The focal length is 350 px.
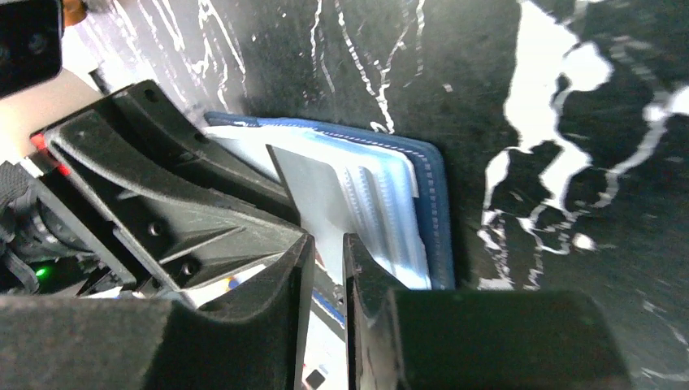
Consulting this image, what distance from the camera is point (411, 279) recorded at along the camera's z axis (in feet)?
0.50

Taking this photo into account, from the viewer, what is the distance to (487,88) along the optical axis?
82 mm

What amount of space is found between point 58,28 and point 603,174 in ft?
0.72

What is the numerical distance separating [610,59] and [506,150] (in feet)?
0.10

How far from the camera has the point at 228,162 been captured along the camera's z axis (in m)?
0.19

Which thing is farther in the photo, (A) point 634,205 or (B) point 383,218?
(B) point 383,218

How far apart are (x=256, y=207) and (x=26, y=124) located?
4.20 inches

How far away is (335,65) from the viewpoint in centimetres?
11.6

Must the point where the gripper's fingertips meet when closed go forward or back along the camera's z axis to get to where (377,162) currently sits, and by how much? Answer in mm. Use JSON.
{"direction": "back", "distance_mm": 33}

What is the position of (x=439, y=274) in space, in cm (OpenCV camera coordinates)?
(3.8, 3.0, 14.0)

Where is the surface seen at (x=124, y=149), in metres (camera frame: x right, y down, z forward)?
(-0.101, -0.022, 0.160)

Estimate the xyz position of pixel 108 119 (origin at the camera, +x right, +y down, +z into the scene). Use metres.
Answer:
(-0.115, -0.038, 0.169)

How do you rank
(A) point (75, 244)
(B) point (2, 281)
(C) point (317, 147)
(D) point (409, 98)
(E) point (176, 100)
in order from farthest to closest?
(E) point (176, 100) → (B) point (2, 281) → (A) point (75, 244) → (C) point (317, 147) → (D) point (409, 98)

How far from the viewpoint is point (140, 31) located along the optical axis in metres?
0.25

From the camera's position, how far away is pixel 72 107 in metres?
0.17

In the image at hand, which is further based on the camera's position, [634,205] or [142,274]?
[142,274]

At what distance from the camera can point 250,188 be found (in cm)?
18.5

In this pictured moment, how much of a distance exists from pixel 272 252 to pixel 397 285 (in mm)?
110

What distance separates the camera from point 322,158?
0.14m

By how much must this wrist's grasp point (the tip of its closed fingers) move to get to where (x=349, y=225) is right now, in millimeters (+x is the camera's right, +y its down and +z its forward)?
(10, -5, 12)

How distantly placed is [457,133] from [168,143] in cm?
15.0

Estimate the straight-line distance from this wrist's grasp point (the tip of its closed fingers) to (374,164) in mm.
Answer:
46

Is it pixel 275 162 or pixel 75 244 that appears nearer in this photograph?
pixel 275 162

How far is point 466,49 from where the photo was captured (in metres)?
0.08

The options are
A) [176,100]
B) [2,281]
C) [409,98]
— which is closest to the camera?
[409,98]

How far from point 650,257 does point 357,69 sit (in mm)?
90

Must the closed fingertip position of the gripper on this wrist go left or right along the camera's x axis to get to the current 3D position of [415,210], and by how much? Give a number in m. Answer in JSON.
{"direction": "right", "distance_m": 0.033}
